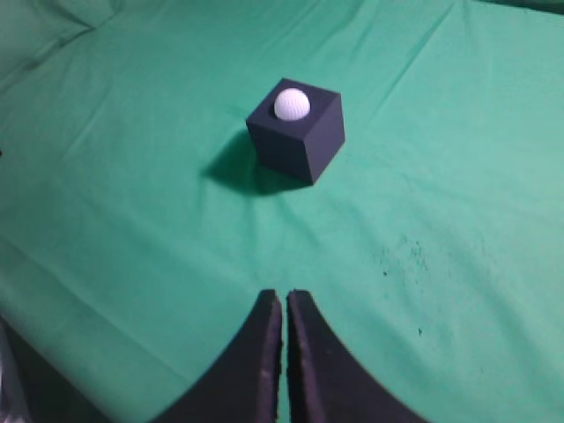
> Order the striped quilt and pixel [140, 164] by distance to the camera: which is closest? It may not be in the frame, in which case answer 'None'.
None
> What's the distance from my viewpoint to the ball? No need to be exact. It may not be in the frame, in which case answer 'None'.
46 cm
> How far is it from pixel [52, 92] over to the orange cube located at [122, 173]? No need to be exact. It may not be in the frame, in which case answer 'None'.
None
> What's the camera depth reading for pixel [277, 352]? No need to be exact.
9 cm
> At which pixel can you see a cube, and how far away, in centimeters? It may not be in the frame, in which case answer 'None'.
[300, 136], 45 cm
